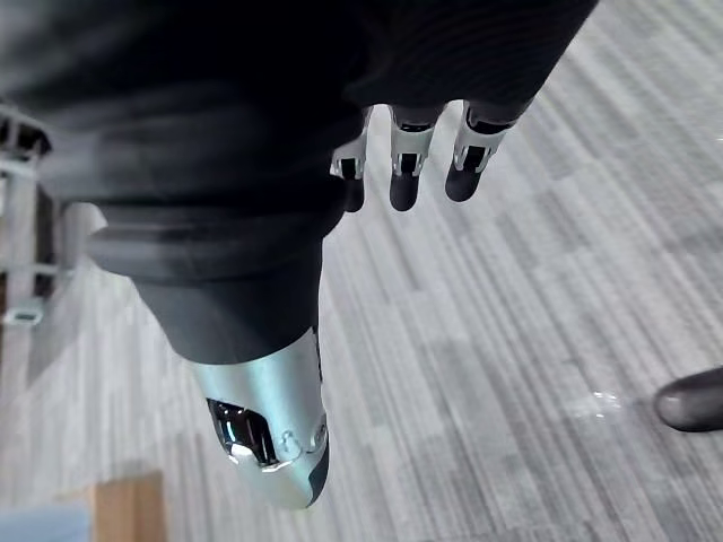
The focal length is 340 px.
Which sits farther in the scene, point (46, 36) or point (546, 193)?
point (546, 193)

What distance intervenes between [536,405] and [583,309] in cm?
17.0

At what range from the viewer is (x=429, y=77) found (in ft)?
0.200

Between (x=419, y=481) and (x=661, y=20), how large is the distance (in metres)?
0.912

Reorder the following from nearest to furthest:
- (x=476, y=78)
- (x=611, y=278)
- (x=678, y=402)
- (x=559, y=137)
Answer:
(x=476, y=78) → (x=678, y=402) → (x=611, y=278) → (x=559, y=137)

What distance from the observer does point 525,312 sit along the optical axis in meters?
0.588

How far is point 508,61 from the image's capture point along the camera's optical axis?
0.213 feet

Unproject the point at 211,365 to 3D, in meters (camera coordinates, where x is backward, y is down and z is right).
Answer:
(-0.063, 0.015, -0.026)

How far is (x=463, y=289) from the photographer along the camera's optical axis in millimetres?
664

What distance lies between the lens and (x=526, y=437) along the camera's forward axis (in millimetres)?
555

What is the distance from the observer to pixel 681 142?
513 millimetres

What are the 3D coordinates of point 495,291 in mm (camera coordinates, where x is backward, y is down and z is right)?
(-625, 15, 260)

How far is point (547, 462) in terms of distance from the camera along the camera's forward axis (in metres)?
0.533

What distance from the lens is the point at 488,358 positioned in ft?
2.008

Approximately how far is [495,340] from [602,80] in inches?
19.20

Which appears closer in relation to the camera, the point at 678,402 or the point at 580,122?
the point at 678,402

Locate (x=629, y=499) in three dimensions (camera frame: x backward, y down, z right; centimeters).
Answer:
(-46.6, 29.8, 38.1)

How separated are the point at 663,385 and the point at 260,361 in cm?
61.0

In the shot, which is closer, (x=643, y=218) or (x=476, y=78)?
(x=476, y=78)

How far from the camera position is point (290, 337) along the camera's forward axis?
6.6 centimetres

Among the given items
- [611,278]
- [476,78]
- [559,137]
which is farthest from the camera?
[559,137]

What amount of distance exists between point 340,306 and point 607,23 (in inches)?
29.96

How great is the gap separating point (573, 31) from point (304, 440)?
0.104 meters
